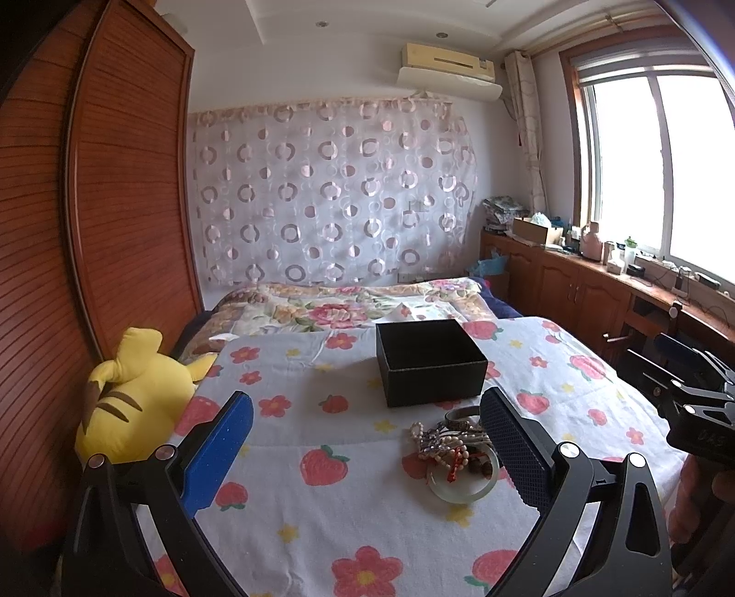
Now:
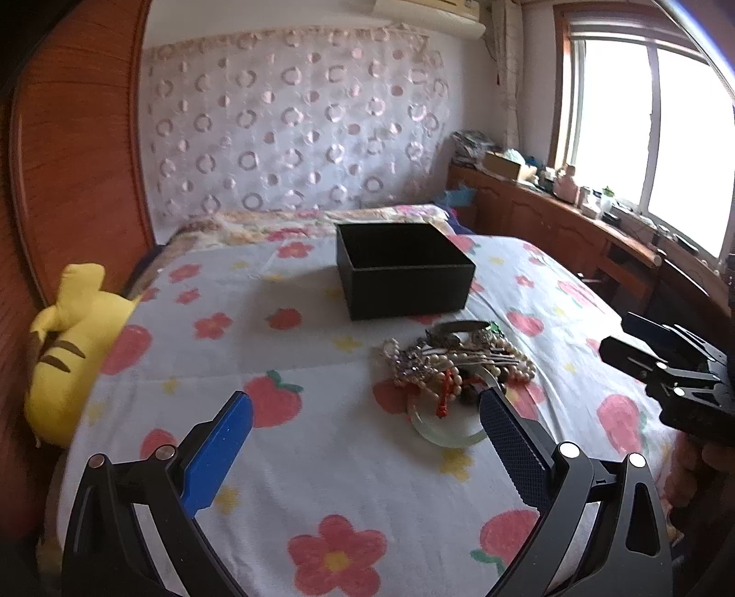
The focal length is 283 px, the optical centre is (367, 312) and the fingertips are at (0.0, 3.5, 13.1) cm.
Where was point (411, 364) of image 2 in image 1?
[430, 443]
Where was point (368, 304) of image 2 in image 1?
[401, 395]
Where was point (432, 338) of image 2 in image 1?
[448, 422]
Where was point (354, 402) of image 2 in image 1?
[387, 469]
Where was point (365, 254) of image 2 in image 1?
[399, 354]
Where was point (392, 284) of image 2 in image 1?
[421, 380]
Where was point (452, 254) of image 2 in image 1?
[470, 351]
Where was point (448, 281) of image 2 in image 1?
[465, 375]
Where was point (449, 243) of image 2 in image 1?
[469, 339]
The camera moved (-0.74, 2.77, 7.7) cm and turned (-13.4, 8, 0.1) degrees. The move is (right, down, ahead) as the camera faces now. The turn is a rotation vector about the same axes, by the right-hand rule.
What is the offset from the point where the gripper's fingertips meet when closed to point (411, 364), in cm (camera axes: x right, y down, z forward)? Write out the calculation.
In image 1: (430, 443)
Lens distortion: too large to triangulate
Depth ≈ 21.2 cm
Right of the camera = (x - centre x) × depth / focal length = (411 - 367) × 21.2 / 283 = 3.3 cm
Down from the camera = (y - centre y) × depth / focal length = (364 - 312) × 21.2 / 283 = 3.9 cm
Offset = (right, down, depth) - fingertips = (3.3, 3.9, 21.2) - (0.0, 3.5, 13.1) = (3.3, 0.4, 8.1) cm
Would closing now pinch that exact spot? no
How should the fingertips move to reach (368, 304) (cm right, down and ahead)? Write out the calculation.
In image 1: (401, 395)
Lens distortion: too large to triangulate
Depth ≈ 26.8 cm
Right of the camera = (x - centre x) × depth / focal length = (368 - 367) × 26.8 / 283 = 0.1 cm
Down from the camera = (y - centre y) × depth / focal length = (304 - 312) × 26.8 / 283 = -0.8 cm
Offset = (right, down, depth) - fingertips = (0.1, -0.8, 26.8) - (0.0, 3.5, 13.1) = (0.1, -4.3, 13.7) cm
Would closing now pinch that exact spot? no
